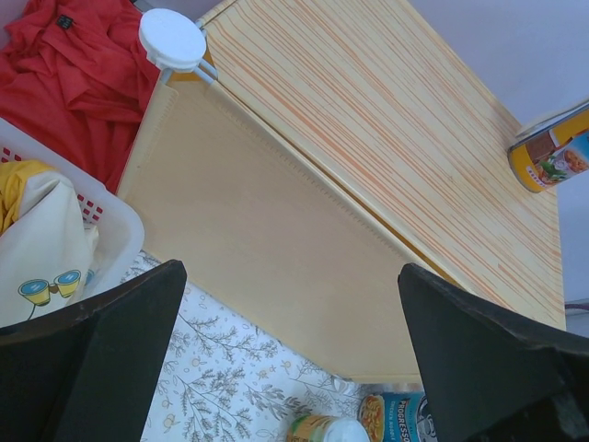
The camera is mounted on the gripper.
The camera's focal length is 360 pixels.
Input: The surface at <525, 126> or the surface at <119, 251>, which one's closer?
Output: The surface at <119, 251>.
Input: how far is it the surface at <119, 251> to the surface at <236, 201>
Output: 141 millimetres.
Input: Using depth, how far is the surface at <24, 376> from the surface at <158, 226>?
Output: 327 millimetres.
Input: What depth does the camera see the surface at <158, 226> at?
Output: 379 millimetres.
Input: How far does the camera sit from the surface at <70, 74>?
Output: 456 millimetres.
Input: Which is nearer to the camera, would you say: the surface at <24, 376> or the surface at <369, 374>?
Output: The surface at <24, 376>.
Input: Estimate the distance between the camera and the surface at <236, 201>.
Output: 291 millimetres.
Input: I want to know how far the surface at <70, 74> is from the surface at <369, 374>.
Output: 552 millimetres.
